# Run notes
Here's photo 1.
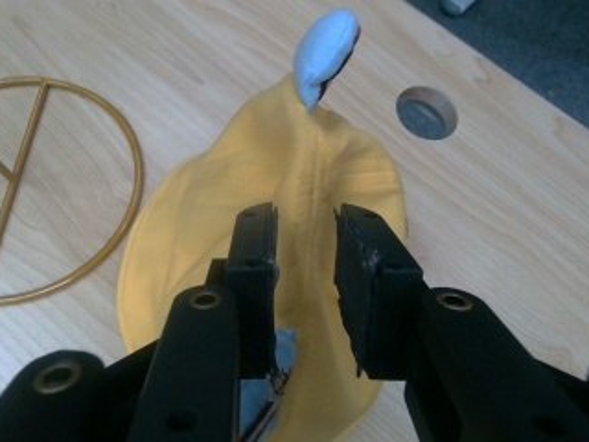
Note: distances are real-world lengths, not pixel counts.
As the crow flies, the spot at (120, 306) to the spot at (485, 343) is 213 millimetres.
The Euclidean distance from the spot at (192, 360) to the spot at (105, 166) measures 241 millimetres.
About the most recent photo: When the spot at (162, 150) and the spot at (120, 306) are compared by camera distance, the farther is the spot at (162, 150).
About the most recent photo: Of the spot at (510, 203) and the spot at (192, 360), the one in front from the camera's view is the spot at (192, 360).
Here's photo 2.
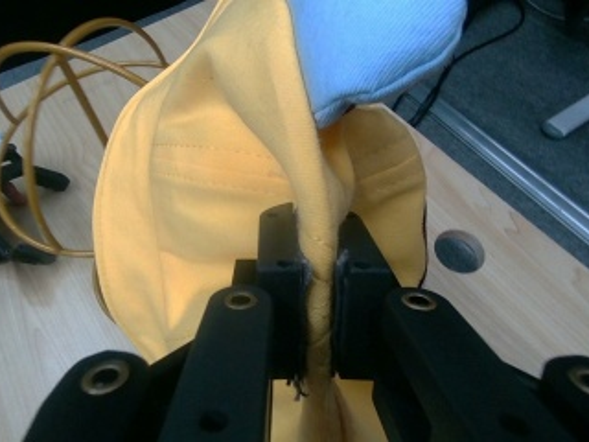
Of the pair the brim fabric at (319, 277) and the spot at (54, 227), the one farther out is the spot at (54, 227).
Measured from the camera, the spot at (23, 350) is 359 millimetres away.
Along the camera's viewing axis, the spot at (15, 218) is 428 millimetres out.
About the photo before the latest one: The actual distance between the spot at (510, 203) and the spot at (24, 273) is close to 332 millimetres.
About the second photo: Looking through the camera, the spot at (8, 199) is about 428 millimetres away.
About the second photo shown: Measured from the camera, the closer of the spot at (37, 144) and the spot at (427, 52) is the spot at (427, 52).
